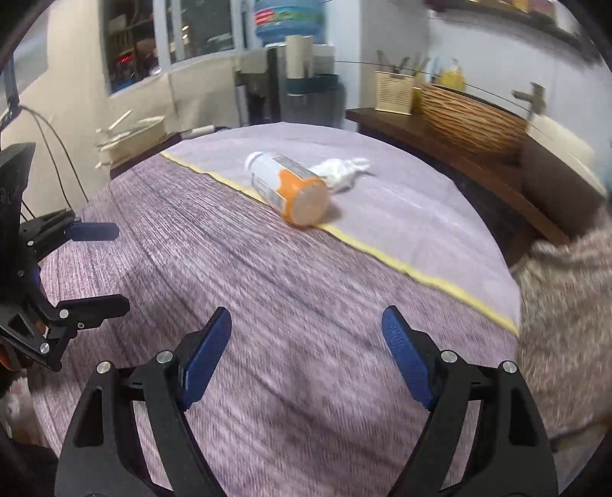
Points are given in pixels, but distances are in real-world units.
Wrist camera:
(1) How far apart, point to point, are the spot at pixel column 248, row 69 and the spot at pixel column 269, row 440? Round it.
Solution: about 43 inches
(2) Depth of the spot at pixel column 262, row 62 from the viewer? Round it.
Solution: about 25 inches
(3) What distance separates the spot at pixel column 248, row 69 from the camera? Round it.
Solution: about 30 inches
